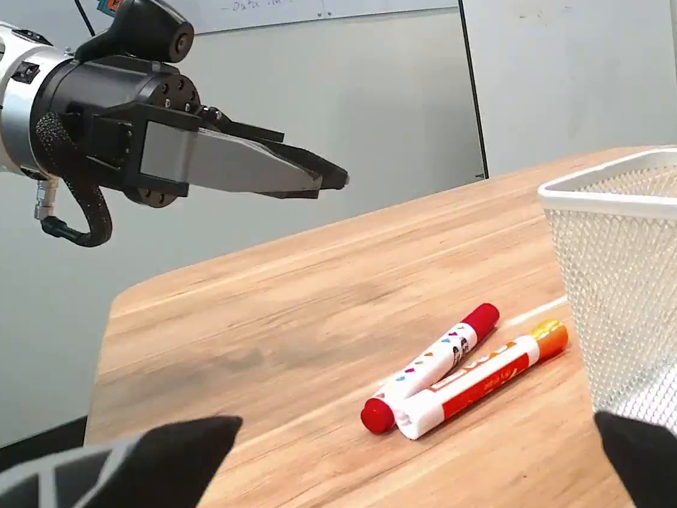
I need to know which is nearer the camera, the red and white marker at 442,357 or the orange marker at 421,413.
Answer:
The orange marker
